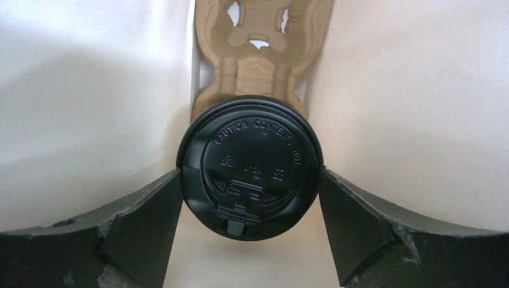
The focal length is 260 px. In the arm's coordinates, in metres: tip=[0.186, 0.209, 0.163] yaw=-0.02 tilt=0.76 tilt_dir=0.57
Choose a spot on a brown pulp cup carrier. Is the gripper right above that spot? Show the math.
Brown pulp cup carrier: pixel (269, 78)
Where the gripper would land: (250, 174)
Error right in the picture ≈ 0.040 m
Error up in the picture ≈ 0.042 m
Picture right, in the arm's axes = (cos(yaw), sin(yaw)) = (cos(-0.02), sin(-0.02)) = (1.000, -0.020)
Picture up, in the arm's axes = (-sin(yaw), cos(yaw)) = (0.020, 1.000)
Move = error right × picture right + error up × picture up = 0.040 × (1.000, -0.020) + 0.042 × (0.020, 1.000) = (0.041, 0.041) m
Target = tip + move = (0.186, 0.209) + (0.041, 0.041) = (0.227, 0.250) m
Distance to move = √(0.041² + 0.041²) = 0.058 m
Lined up (within 0.02 m)? 0.058 ≥ 0.02, so no
